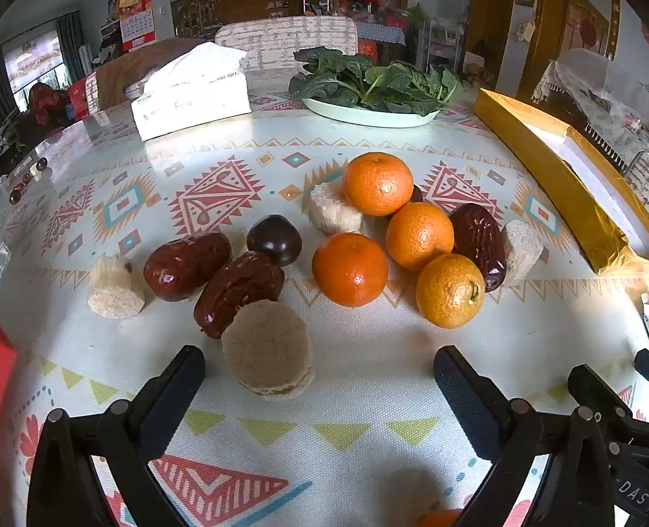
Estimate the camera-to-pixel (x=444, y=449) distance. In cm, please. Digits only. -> 9
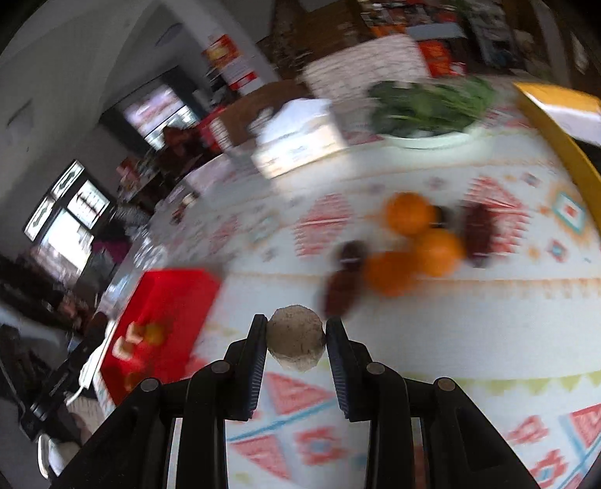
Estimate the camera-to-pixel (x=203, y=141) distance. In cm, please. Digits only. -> 340
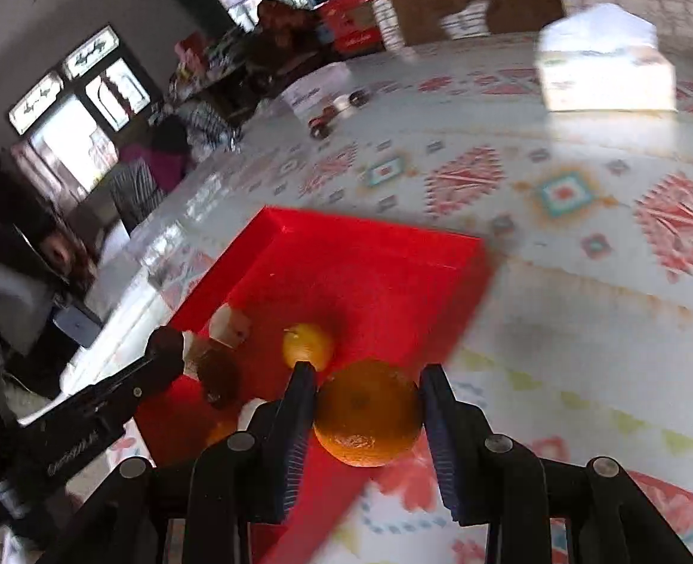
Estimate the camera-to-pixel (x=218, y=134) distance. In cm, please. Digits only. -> 114
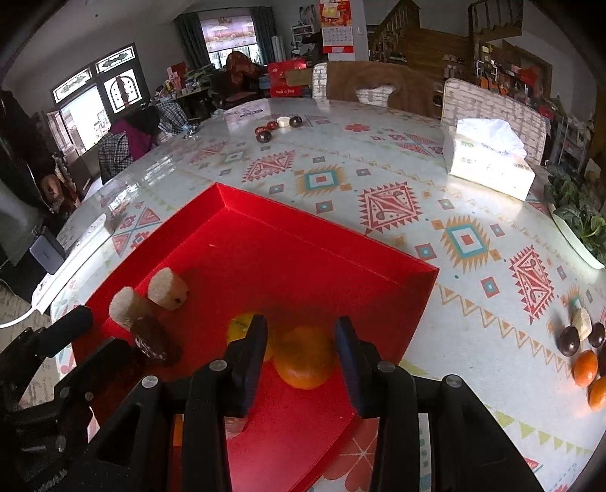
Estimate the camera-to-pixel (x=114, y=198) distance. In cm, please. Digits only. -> 38
